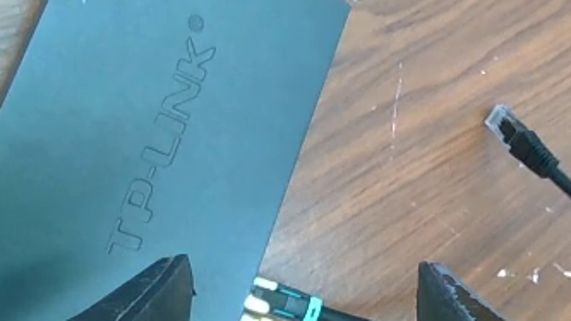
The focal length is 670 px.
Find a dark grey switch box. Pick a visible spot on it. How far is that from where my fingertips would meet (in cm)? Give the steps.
Where the fingertips would meet: pixel (301, 273), depth ≈ 14.8 cm
Dark grey switch box: pixel (146, 136), depth ≈ 22.0 cm
Ahead = object depth − fingertip depth = 22.0 − 14.8 = 7.2 cm
Right of the fingertips ≈ -5.5 cm
Down from the fingertips ≈ -3.3 cm
Total distance = √(ahead² + right² + down²) = √(7.2² + (-5.5)² + (-3.3)²) = 9.6 cm
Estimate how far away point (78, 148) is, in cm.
20.8
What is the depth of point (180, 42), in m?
0.226
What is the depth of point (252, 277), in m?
0.241
